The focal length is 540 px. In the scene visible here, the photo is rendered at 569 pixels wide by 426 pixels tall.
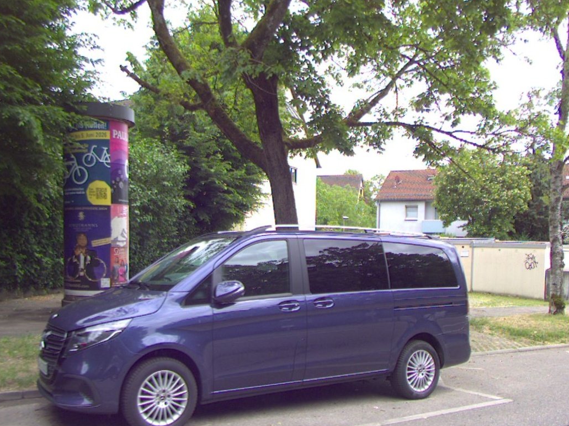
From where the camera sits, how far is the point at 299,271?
18.4ft

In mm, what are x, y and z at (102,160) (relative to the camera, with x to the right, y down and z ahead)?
(-3702, -1018, 10965)

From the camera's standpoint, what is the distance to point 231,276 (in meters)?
6.94

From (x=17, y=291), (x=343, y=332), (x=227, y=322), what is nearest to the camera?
(x=227, y=322)

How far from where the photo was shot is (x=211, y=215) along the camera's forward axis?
21.8 metres

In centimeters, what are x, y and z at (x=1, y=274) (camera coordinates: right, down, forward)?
(-669, 138, 1240)

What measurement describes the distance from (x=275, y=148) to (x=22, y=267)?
25.1 ft

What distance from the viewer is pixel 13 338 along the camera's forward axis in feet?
25.4

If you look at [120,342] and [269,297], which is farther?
[269,297]

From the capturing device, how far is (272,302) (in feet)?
17.5

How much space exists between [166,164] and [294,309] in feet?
42.5

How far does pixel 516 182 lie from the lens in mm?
39172

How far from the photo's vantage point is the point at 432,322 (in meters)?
6.51

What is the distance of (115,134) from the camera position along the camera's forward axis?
37.0ft

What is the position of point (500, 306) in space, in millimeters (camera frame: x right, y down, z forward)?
(6784, 2870, 17415)

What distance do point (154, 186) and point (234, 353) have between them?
12.6m

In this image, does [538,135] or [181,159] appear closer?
[538,135]

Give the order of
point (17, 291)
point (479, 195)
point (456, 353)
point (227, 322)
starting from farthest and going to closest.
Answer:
point (479, 195)
point (17, 291)
point (456, 353)
point (227, 322)

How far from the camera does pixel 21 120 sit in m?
8.89

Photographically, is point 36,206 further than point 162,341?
Yes

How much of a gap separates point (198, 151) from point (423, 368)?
15202 mm

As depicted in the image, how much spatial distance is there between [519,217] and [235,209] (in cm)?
2852

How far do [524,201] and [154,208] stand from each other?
35548mm
